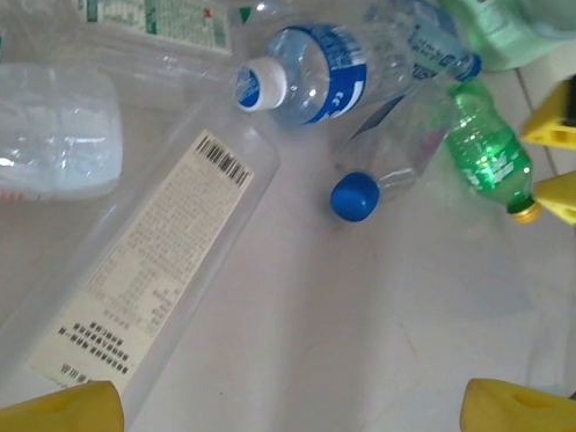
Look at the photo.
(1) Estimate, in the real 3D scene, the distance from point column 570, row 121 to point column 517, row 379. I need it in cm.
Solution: ~27.5 cm
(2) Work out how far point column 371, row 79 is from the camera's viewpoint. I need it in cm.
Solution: ~34.1 cm
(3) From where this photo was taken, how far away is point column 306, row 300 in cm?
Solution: ~29.6 cm
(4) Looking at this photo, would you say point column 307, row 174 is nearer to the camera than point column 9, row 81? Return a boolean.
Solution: false
